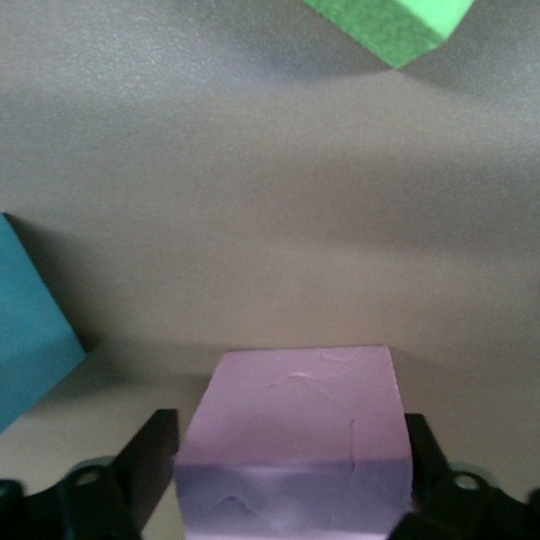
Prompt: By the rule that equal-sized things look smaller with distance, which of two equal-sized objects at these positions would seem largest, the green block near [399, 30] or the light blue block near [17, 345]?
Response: the green block

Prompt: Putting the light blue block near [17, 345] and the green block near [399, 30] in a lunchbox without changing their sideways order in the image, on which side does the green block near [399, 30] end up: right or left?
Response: right

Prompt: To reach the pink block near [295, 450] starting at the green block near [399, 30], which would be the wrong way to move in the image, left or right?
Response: right

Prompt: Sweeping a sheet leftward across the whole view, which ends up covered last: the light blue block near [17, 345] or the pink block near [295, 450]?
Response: the light blue block

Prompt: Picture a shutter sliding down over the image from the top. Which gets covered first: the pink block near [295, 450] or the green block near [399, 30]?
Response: the green block

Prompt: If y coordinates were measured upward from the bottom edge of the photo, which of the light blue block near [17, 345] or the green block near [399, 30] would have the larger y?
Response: the green block

